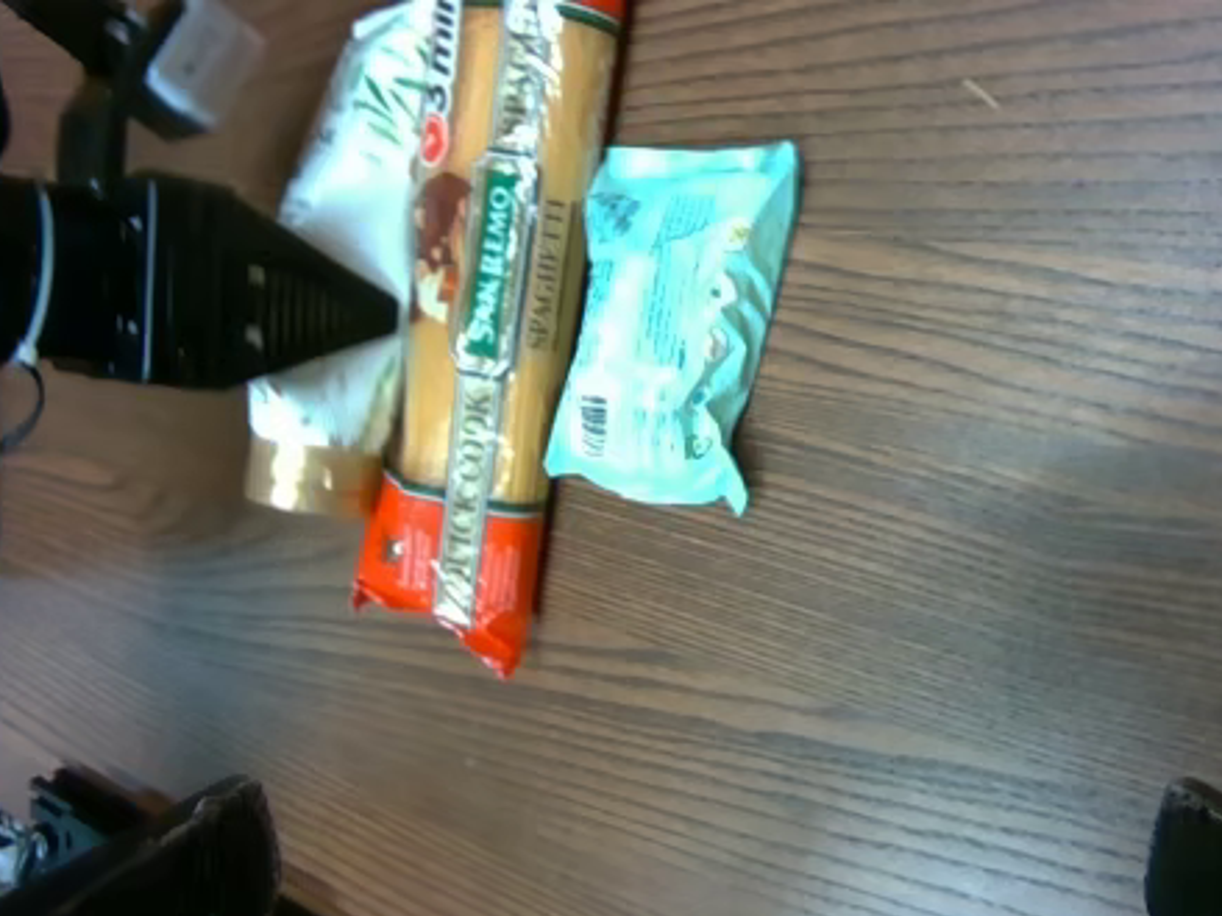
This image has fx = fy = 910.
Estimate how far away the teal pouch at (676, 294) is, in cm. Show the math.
True size ≈ 12.7 cm
Edge pixels: (643, 502), (699, 150)
Apparent size = √((699 − 643)² + (502 − 150)²) = 356 px
Depth = focal length × true size ÷ apparent size = 910 × 12.7 ÷ 356 = 32.5 cm
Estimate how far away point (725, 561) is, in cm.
34.2
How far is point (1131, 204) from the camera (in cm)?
26.6
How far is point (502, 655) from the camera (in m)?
0.370
